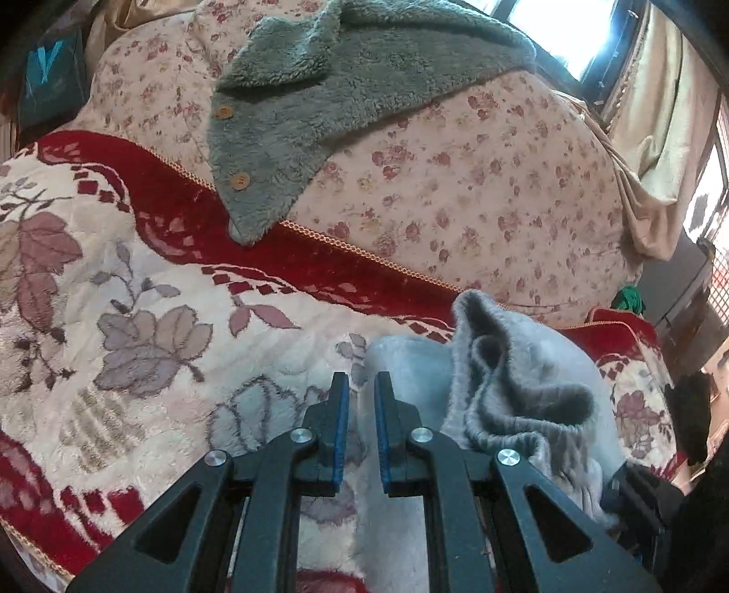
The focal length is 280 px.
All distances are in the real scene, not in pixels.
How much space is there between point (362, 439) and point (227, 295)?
217 mm

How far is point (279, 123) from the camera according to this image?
1.043 ft

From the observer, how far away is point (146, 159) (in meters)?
0.283

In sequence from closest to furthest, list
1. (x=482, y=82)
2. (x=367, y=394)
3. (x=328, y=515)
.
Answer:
1. (x=328, y=515)
2. (x=367, y=394)
3. (x=482, y=82)

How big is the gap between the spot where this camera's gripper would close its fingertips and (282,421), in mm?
109

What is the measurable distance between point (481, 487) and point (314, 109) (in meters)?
0.420

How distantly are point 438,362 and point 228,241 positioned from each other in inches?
12.30

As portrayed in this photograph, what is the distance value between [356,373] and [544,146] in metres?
0.581

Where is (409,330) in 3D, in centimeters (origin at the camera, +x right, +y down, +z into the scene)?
(6.3, 3.1, 37.1)

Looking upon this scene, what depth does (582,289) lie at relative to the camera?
558mm

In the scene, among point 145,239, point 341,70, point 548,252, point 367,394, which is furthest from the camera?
point 548,252

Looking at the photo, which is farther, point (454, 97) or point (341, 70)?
point (454, 97)

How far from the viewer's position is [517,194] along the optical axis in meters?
0.458

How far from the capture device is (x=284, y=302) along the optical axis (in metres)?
0.323

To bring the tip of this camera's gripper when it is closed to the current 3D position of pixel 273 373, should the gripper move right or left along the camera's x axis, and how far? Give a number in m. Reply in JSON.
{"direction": "left", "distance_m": 0.079}

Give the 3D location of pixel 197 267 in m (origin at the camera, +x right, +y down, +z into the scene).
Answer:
(-0.215, -0.052, 0.318)

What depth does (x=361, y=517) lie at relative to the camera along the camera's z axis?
15.7 centimetres

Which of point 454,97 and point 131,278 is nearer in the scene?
point 131,278

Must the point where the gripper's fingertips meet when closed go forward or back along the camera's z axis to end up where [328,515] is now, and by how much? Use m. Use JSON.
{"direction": "forward", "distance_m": 0.022}

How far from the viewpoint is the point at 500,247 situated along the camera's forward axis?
18.72 inches

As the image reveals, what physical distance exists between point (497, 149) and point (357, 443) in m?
0.520

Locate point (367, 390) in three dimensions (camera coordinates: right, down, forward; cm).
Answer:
(0.4, 7.2, 23.4)

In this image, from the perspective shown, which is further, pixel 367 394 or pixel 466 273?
pixel 466 273

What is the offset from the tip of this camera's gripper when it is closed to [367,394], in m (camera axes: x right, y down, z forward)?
(0.004, 0.040, 0.102)

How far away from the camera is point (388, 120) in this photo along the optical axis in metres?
0.382

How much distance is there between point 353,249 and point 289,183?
138 millimetres

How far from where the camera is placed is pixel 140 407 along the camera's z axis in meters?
0.160
